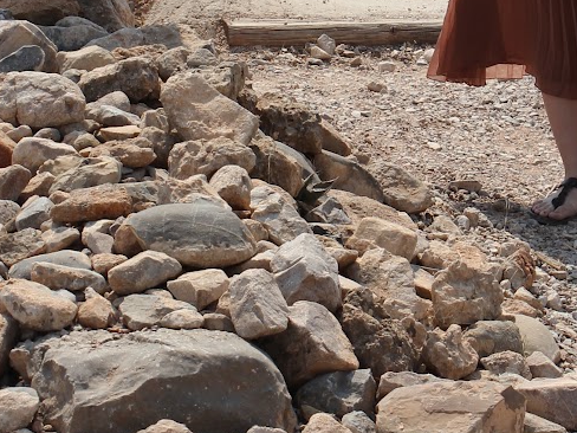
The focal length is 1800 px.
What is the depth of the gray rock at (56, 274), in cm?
365.2
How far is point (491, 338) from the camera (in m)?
3.721
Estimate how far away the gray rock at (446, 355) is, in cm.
358.6
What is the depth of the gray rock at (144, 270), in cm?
364.6
